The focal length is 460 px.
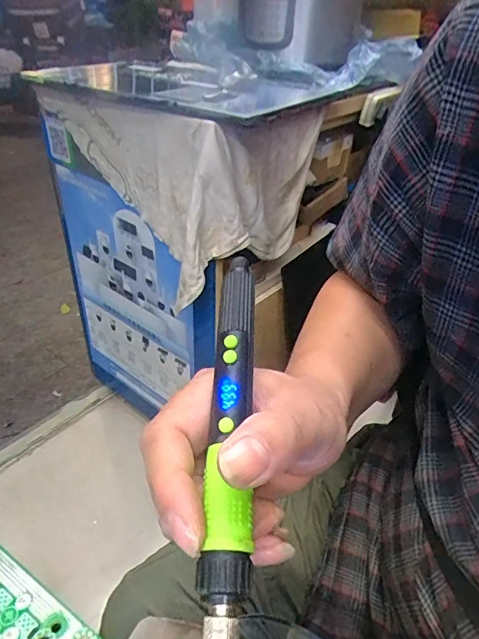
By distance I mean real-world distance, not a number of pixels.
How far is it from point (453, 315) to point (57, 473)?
1232 mm

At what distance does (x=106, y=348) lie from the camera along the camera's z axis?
4.500ft

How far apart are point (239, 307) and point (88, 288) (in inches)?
43.99

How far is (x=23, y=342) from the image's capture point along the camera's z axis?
203.7 centimetres

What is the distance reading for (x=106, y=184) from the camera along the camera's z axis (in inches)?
39.60

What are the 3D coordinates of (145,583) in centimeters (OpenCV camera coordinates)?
(-9.6, 27.1, 47.4)

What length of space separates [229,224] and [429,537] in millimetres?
564

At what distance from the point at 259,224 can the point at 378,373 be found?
1.801ft

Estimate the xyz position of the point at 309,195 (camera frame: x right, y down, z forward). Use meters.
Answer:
(0.172, -0.304, 1.131)

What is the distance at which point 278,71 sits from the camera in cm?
101.6

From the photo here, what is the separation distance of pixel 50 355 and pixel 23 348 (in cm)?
12.4

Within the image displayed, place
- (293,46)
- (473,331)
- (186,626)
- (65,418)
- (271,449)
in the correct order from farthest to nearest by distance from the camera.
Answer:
(65,418) > (293,46) > (186,626) > (473,331) > (271,449)

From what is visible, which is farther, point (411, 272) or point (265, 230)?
point (265, 230)

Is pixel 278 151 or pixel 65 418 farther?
pixel 65 418

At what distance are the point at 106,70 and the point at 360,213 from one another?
3.561ft

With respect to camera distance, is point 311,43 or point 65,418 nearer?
point 311,43

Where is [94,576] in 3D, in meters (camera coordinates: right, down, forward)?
(-0.323, 0.573, 1.032)

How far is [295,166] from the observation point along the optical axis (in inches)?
36.07

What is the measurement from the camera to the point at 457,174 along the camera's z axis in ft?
0.881

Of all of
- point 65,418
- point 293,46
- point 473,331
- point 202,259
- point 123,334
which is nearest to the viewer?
point 473,331

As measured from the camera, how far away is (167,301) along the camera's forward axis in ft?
3.374

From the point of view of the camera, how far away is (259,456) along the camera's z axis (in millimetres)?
174

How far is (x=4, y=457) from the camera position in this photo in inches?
51.07
